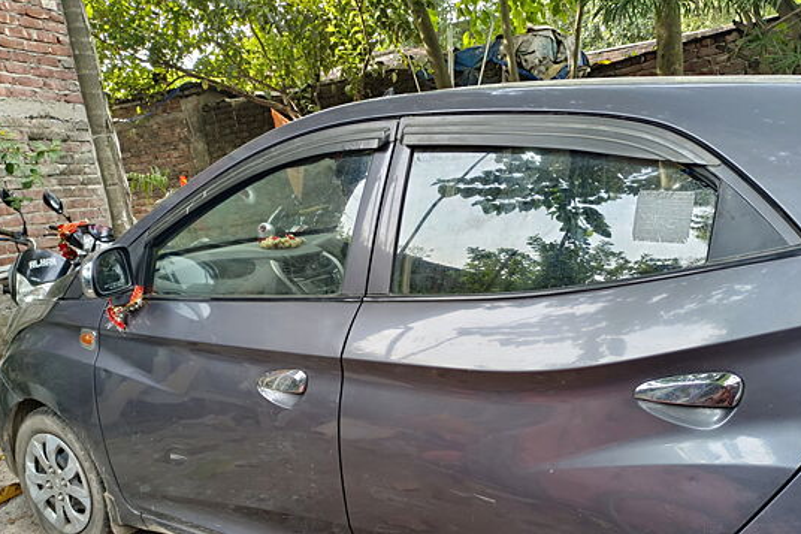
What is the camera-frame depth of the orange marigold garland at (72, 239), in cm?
380.2
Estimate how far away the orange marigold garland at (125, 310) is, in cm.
211.2
